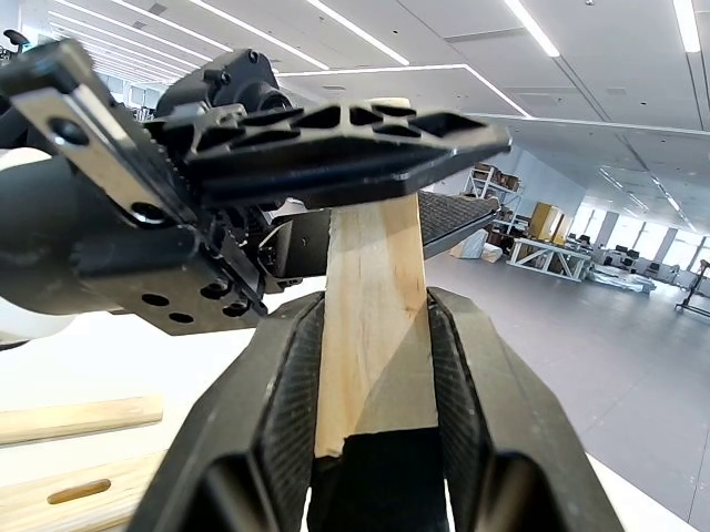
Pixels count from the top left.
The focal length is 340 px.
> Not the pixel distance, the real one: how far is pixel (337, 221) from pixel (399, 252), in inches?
0.9 inches or so.
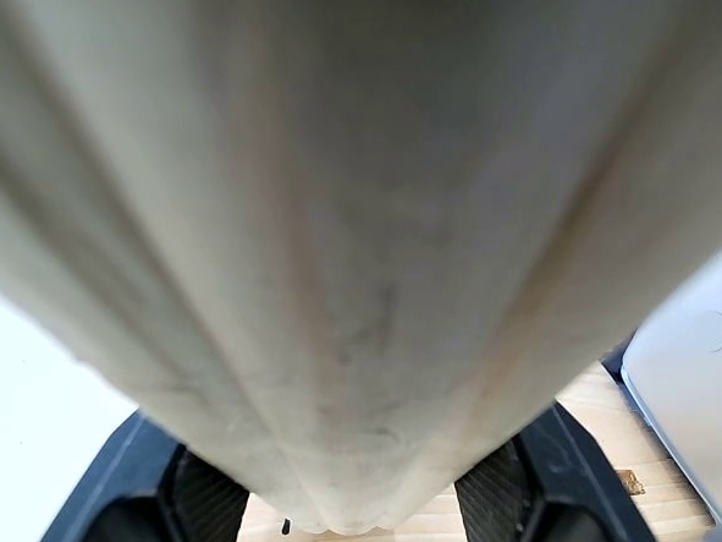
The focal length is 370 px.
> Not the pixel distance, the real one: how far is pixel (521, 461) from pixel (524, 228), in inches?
1.5 inches or so.
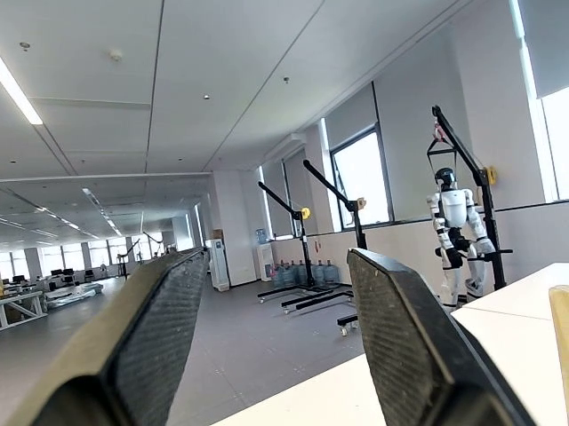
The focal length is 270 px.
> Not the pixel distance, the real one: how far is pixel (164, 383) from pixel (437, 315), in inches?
2.8 inches or so.
